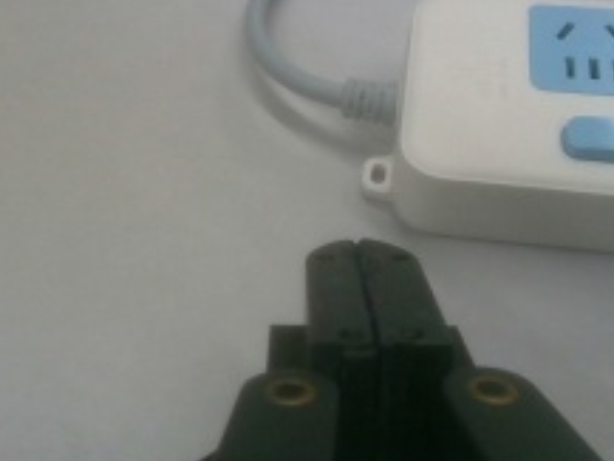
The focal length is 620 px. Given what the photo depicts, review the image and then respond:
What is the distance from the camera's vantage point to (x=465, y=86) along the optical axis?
0.167m

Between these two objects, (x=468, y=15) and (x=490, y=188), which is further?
(x=468, y=15)

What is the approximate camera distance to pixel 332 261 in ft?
0.360

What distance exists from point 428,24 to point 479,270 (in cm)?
7.3

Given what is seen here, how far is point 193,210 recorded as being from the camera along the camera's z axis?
18.7 cm

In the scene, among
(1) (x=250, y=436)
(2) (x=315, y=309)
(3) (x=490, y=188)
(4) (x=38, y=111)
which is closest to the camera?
(1) (x=250, y=436)

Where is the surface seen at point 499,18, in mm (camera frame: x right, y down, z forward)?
(56, -61, 180)

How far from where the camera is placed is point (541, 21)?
17.8 cm

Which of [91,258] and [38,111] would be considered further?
[38,111]

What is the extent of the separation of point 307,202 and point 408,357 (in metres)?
0.111

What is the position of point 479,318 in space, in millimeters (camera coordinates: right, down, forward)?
(46, 24, 165)

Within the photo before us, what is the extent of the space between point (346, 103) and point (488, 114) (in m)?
0.041

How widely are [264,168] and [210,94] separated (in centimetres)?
3.7

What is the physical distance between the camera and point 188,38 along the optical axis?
0.224 metres

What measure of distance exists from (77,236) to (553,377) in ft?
0.458

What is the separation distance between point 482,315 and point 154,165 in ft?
0.360

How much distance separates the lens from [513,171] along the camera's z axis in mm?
153

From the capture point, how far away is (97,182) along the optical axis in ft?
0.637

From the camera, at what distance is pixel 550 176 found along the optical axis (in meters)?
0.152

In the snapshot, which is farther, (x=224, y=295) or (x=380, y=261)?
(x=224, y=295)

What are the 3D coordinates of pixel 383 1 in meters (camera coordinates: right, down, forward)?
(0.028, -0.084, 0.228)

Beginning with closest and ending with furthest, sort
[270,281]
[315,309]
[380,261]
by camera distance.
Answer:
[315,309], [380,261], [270,281]

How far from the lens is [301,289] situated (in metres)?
0.172
